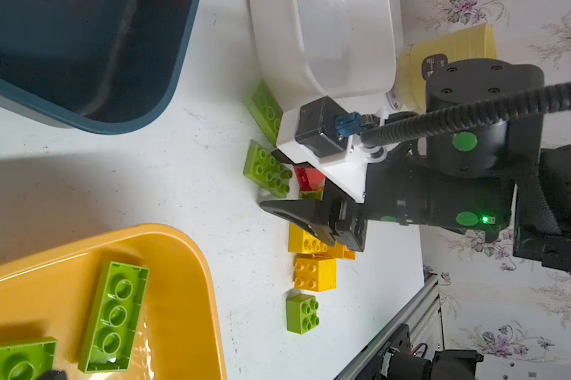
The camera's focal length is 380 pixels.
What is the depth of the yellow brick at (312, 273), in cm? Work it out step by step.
Actual size ≈ 4.8 cm
Edges: (294, 272), (335, 275)
Size in the image = √((335 - 294)² + (275 - 272)²) = 41 px
Depth = focal length · actual size / size in the image = 380 · 4.8 / 41 = 44.5 cm
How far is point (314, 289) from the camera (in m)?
0.417
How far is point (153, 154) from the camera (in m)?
0.294
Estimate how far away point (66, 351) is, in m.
0.237
